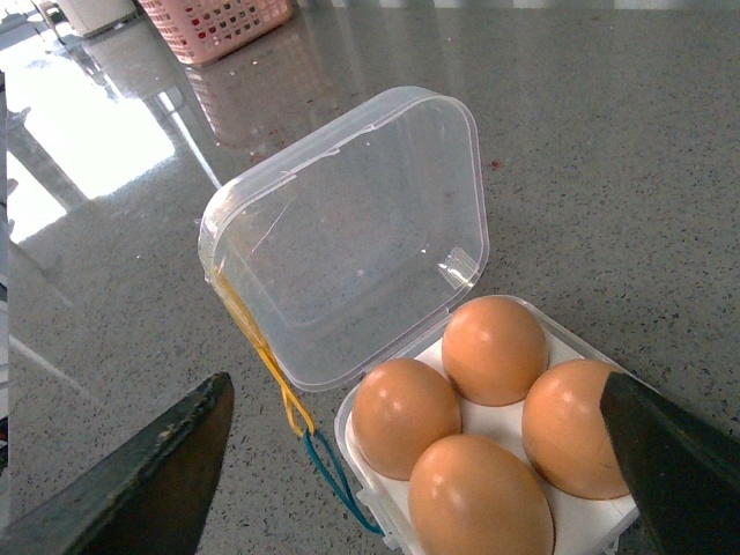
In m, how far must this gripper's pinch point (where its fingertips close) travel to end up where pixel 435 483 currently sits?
0.055

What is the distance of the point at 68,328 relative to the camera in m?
0.373

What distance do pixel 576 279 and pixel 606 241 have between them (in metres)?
0.035

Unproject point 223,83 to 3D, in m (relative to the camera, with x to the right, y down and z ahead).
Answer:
(-0.247, -0.334, 0.767)

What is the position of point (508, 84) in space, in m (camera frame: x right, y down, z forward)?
(0.138, -0.200, 0.461)

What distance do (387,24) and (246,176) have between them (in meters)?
0.732

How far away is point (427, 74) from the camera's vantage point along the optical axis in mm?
546

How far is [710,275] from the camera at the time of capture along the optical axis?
0.227 metres

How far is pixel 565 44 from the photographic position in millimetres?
489

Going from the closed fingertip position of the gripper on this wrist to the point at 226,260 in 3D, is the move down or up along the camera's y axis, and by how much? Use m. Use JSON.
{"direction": "up", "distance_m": 0.029}

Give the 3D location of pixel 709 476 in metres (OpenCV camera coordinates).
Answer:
(0.051, 0.030, 0.069)

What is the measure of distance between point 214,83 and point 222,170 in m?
0.367

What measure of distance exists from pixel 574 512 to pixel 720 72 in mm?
385

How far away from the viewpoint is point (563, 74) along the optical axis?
1.446 feet

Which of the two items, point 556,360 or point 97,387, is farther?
point 97,387

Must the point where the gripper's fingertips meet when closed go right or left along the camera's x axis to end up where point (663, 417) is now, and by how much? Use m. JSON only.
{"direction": "right", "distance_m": 0.043}

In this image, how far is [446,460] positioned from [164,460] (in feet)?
0.302

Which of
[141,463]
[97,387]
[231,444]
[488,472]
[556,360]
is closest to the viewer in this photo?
[141,463]

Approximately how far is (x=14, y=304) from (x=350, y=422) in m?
0.415

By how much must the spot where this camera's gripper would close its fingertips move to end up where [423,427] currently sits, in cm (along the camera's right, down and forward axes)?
(1.0, 2.8, 6.1)

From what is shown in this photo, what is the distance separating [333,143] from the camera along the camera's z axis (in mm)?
140

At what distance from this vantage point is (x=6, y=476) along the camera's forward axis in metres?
0.278

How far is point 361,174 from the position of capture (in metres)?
0.160

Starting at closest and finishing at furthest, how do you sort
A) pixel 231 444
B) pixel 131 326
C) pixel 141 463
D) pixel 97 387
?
pixel 141 463, pixel 231 444, pixel 97 387, pixel 131 326

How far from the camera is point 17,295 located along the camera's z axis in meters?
0.443

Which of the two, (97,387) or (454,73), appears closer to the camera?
(97,387)

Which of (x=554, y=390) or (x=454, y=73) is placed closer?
(x=554, y=390)
